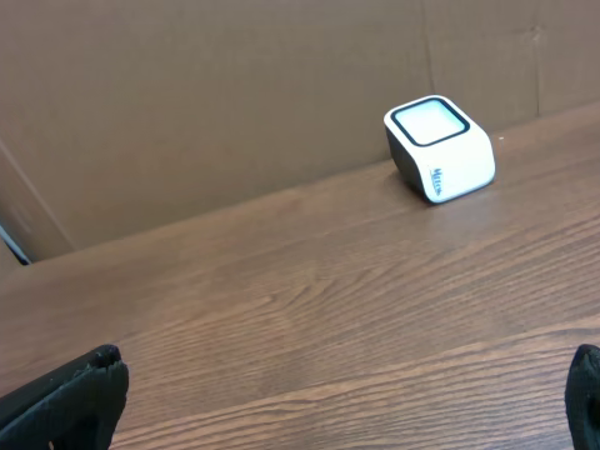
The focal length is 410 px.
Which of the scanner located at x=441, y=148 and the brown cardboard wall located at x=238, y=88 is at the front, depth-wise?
The scanner.
